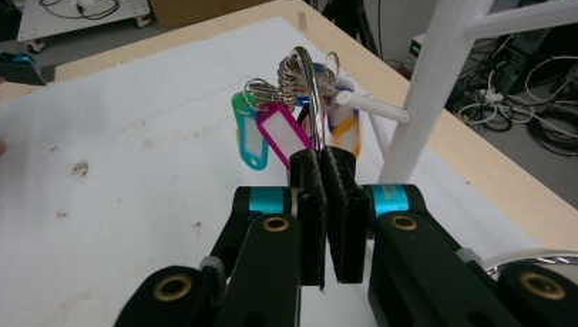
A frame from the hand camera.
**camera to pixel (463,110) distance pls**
1.28 meters

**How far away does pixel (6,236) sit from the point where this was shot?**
0.28 meters

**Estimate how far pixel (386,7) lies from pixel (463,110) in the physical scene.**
1.03 meters

